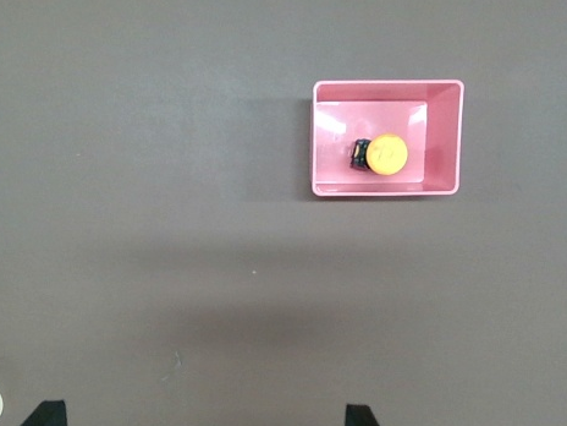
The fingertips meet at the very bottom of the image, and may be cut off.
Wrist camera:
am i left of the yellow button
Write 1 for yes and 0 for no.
1
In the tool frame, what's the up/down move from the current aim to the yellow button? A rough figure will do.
Up 11 cm
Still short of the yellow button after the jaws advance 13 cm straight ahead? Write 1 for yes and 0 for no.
1
